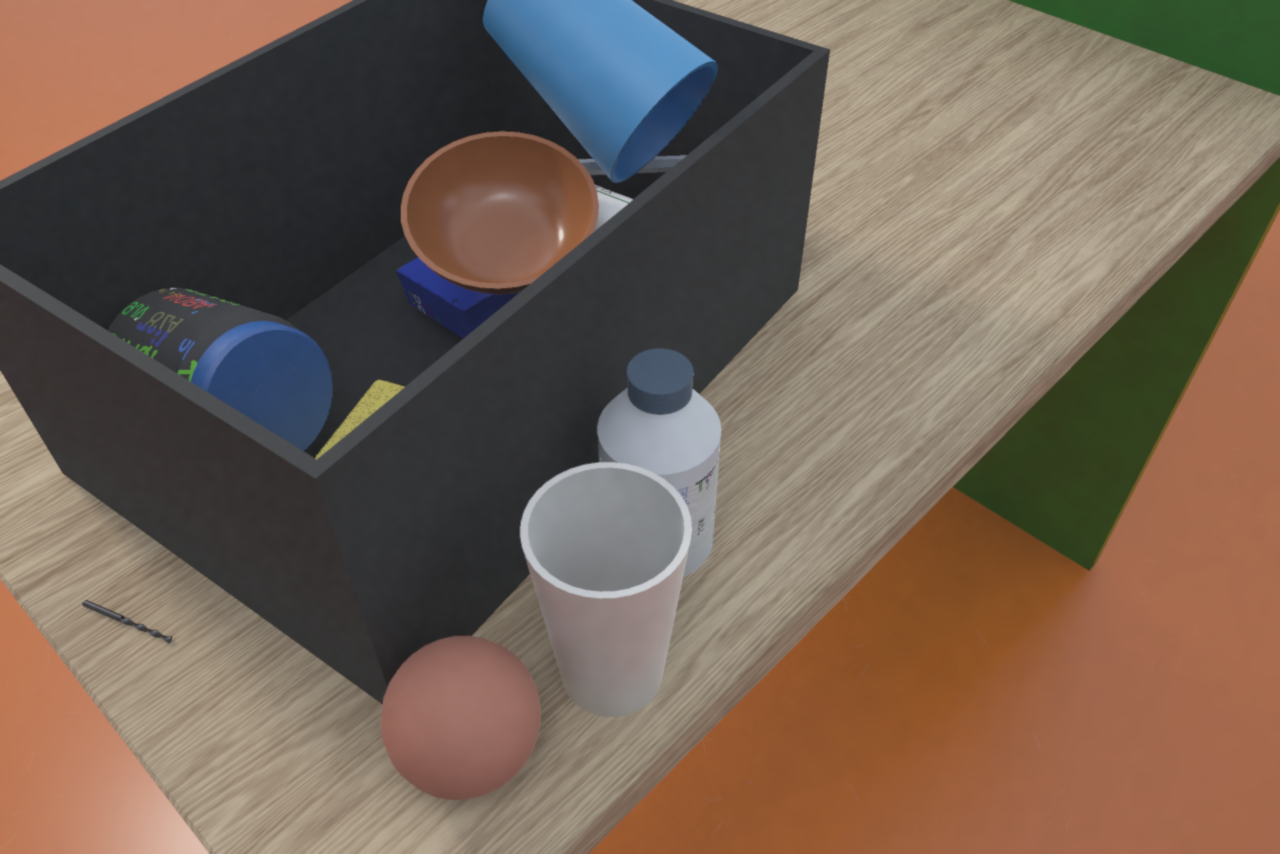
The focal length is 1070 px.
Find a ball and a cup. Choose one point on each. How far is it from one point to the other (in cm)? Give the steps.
Ball: pixel (460, 717), depth: about 42.8 cm
Cup: pixel (605, 73), depth: about 53.0 cm
Gap in the image plane: about 29.7 cm
Depth gap = 53.0 - 42.8 = 10.2 cm
Straight-line distance = sqrt(gap in the image plane^2 + depth gap^2) = sqrt(29.7^2 + 10.2^2) = 31.4 cm
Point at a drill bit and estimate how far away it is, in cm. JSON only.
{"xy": [124, 620], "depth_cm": 53.2}
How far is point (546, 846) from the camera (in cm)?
45.7
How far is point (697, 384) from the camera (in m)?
0.64
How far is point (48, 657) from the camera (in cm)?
124.4
